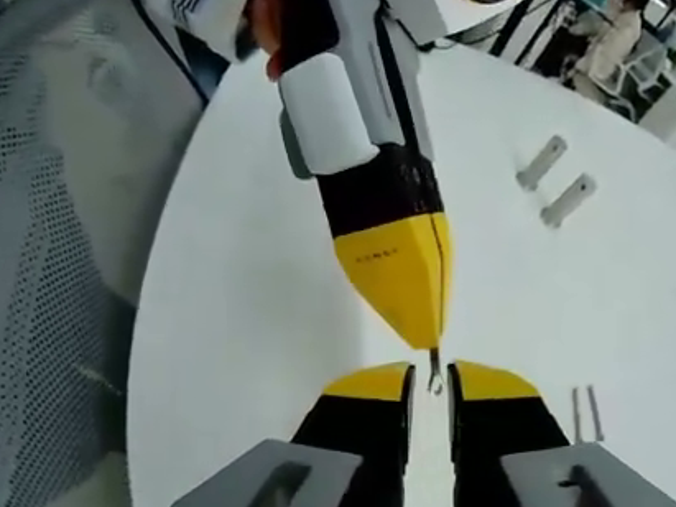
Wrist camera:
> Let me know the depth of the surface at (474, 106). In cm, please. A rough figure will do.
38 cm
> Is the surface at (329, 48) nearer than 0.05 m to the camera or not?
no
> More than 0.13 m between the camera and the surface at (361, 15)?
no
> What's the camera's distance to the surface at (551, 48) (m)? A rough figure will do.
1.66 m
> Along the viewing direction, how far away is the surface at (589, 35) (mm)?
1430 mm
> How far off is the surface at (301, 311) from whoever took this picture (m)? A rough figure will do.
0.21 m
